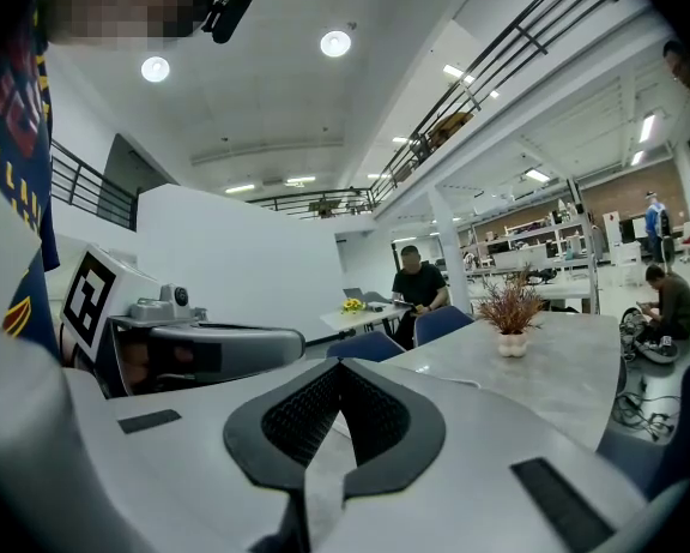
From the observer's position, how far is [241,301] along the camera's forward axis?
8.515 ft

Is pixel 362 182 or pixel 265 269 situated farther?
pixel 362 182

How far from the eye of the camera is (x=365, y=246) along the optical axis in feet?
16.387

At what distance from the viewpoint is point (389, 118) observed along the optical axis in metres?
3.260

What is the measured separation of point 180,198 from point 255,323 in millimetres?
2509

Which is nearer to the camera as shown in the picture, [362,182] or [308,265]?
[308,265]

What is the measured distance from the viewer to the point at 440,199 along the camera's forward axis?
114.94 inches

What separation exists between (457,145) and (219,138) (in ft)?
17.240

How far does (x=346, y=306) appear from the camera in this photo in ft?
4.918

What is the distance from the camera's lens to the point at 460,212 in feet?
14.004

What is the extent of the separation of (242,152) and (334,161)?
267.8 cm

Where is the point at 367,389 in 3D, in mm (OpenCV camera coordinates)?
(11, 56, 82)

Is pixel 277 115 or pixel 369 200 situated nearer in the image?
pixel 277 115

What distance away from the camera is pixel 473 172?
2739mm

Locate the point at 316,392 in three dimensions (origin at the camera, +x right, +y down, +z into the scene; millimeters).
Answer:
(-14, 59, 83)

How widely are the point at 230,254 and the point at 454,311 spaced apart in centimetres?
297.4

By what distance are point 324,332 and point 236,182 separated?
516.0 centimetres

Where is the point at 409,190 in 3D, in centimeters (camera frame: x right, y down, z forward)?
(137.0, -182.2, 350.1)

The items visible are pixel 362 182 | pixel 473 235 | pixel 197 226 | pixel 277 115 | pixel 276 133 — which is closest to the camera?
pixel 197 226

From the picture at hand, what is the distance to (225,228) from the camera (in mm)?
2543

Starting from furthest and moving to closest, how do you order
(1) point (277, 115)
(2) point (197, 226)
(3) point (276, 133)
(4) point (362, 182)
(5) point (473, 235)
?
(4) point (362, 182), (3) point (276, 133), (1) point (277, 115), (5) point (473, 235), (2) point (197, 226)

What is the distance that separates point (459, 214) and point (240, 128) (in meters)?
6.075

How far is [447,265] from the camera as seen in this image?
2.962 m
